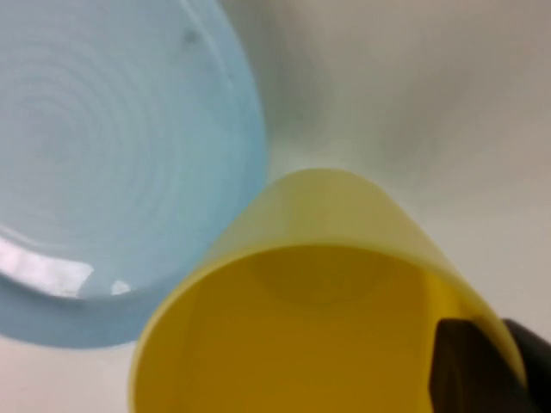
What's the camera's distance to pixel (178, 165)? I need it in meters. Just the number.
0.223
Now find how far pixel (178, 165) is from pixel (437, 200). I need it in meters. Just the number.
0.111
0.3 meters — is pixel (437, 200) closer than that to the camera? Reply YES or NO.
YES
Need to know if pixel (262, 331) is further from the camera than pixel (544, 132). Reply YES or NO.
NO
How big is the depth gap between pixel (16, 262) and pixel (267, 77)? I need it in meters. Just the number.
0.044
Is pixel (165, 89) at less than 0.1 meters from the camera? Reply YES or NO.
NO
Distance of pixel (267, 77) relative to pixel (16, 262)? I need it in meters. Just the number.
0.149
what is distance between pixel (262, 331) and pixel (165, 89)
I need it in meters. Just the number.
0.105
